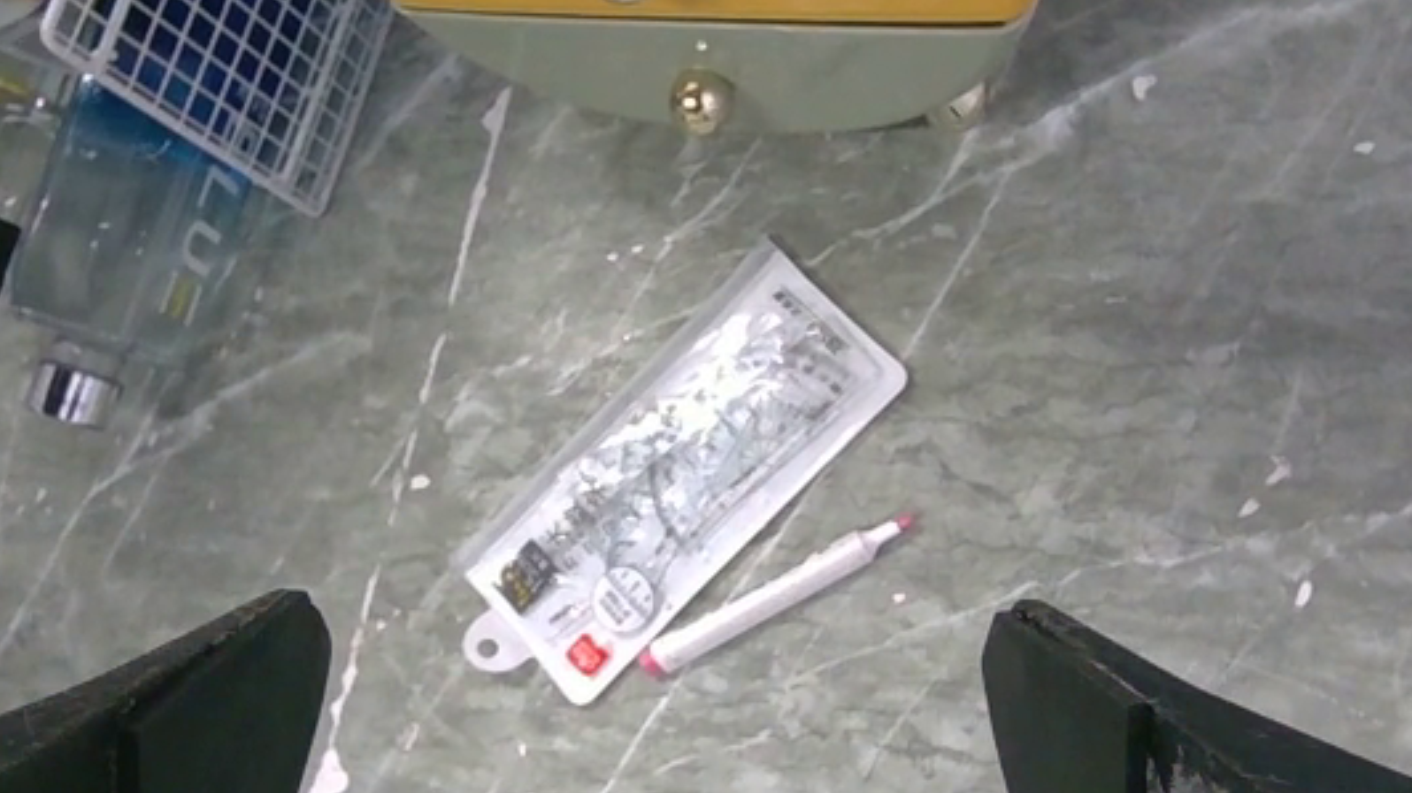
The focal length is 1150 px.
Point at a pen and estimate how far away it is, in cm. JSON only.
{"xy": [845, 558], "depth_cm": 40.6}
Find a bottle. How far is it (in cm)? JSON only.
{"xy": [126, 271], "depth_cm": 46.9}
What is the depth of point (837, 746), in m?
0.403
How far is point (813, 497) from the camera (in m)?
0.422
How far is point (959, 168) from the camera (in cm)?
43.0
